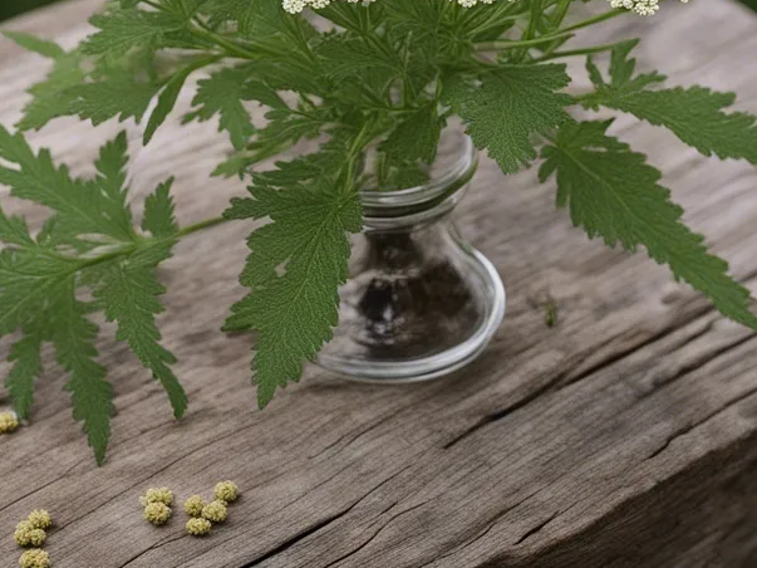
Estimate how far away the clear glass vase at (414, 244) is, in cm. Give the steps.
Endpoints: (460, 131), (390, 383)
Physical size ≈ 8.3 cm
Apparent size = √((460 − 390)² + (383 − 131)²) = 262 px
Focal length ≈ 2760 px
Depth = focal length × physical size ÷ apparent size = 2760 × 8.3 ÷ 262 = 87.4 cm
